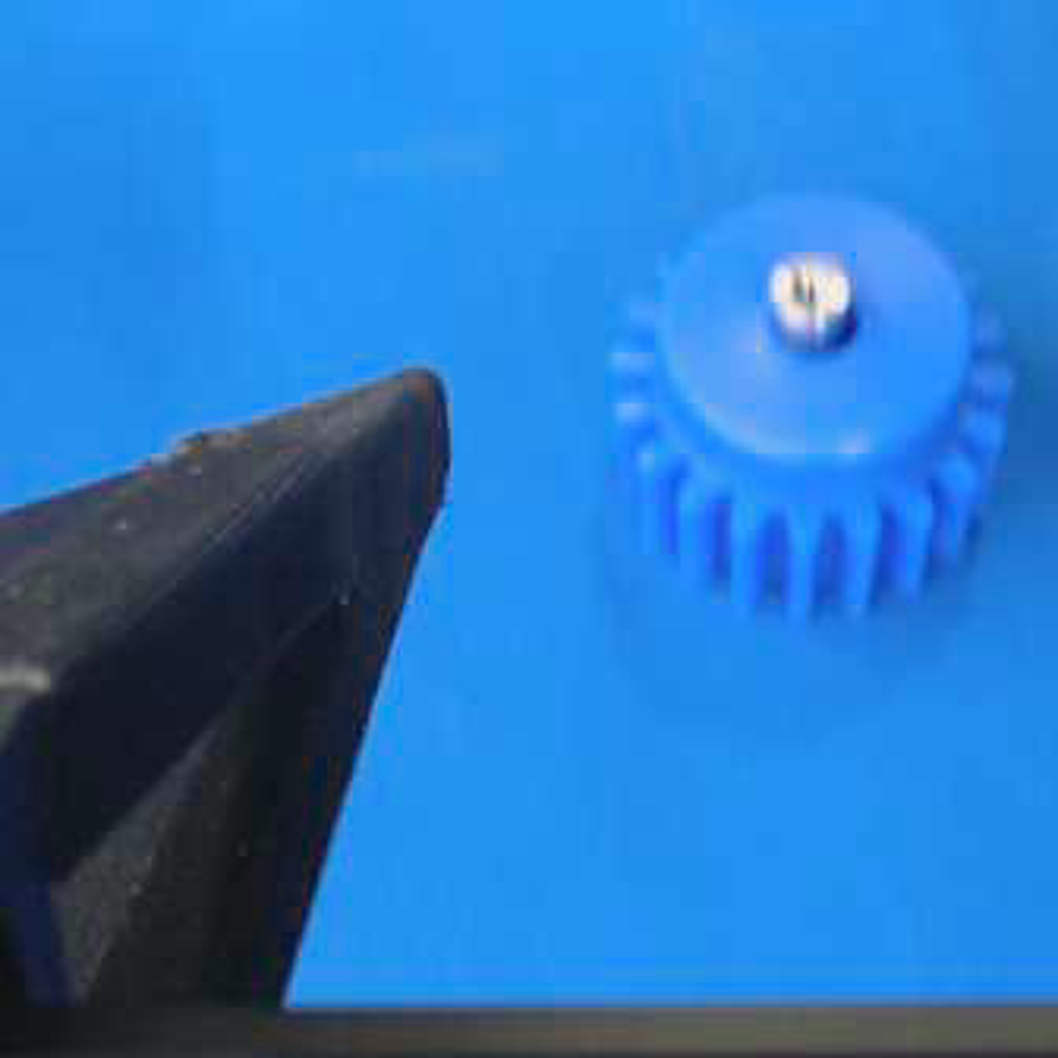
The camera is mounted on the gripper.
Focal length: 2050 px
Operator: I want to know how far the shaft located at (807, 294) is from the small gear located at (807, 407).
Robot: I'd say 18 millimeters.
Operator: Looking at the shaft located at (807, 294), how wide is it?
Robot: My estimate is 13 millimeters.
